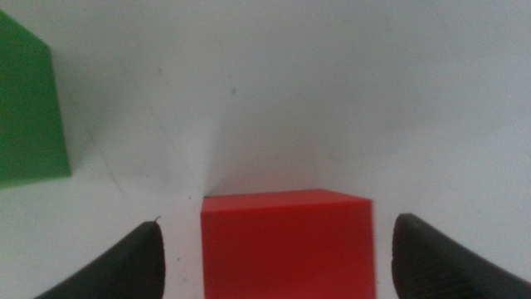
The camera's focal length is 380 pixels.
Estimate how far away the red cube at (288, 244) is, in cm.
11.8
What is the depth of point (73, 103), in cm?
15.0
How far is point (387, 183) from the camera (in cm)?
17.3
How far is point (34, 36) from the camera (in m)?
0.138
